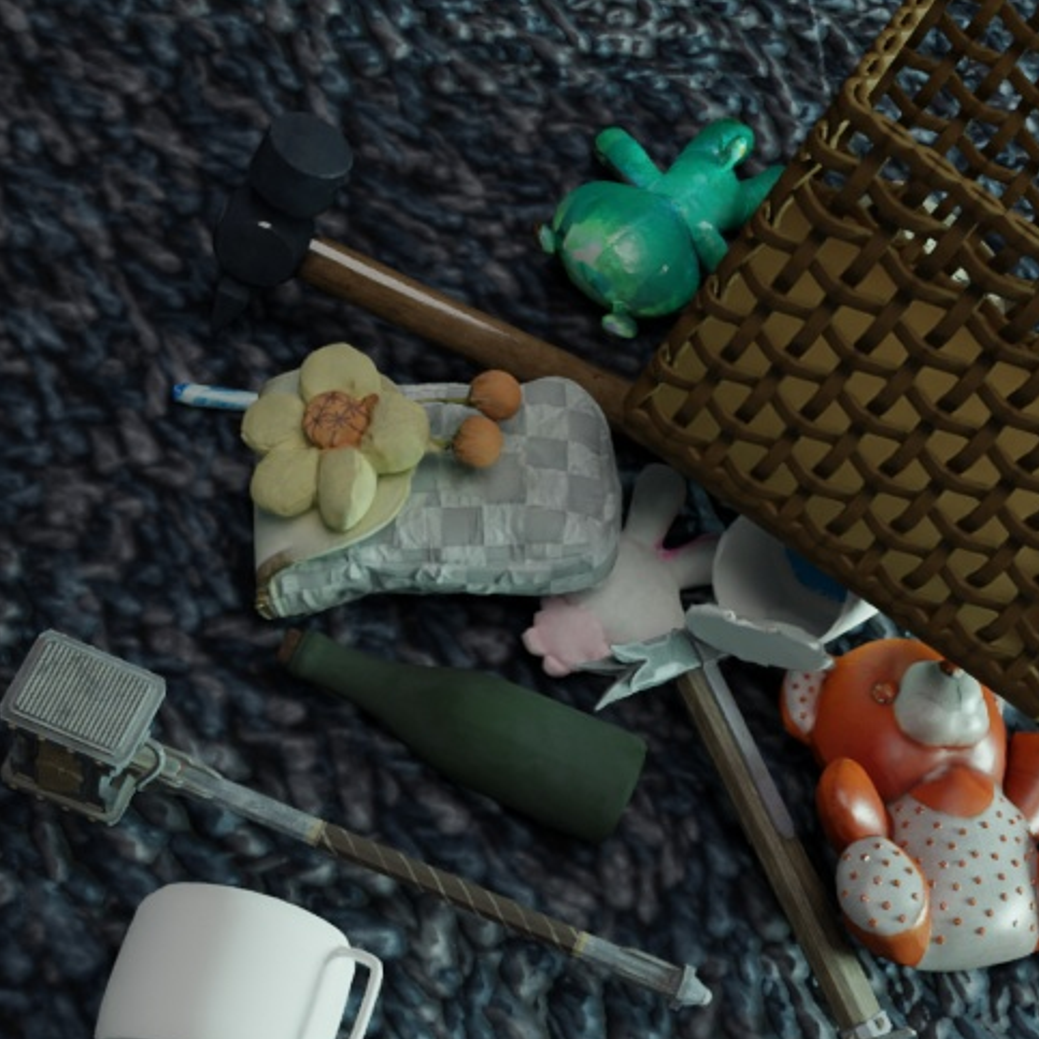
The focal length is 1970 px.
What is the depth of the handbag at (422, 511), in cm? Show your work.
Endpoints: (252, 518), (621, 487)
Real size: about 17.3 cm
Size in the image = sqrt((621 - 252)^2 + (518 - 487)^2) = 370 px
Distance from the camera = focal length * real size / size in the image = 1970 * 17.3 / 370 = 92.1 cm
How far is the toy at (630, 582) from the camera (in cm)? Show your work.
Endpoints: (686, 480), (544, 672)
Real size: about 11.9 cm
Size in the image = sqrt((686 - 544)^2 + (672 - 480)^2) = 239 px
Distance from the camera = focal length * real size / size in the image = 1970 * 11.9 / 239 = 98.1 cm
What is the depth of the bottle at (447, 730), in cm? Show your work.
Endpoints: (282, 649), (633, 795)
Real size: about 17.7 cm
Size in the image = sqrt((633 - 282)^2 + (795 - 649)^2) = 380 px
Distance from the camera = focal length * real size / size in the image = 1970 * 17.7 / 380 = 91.8 cm
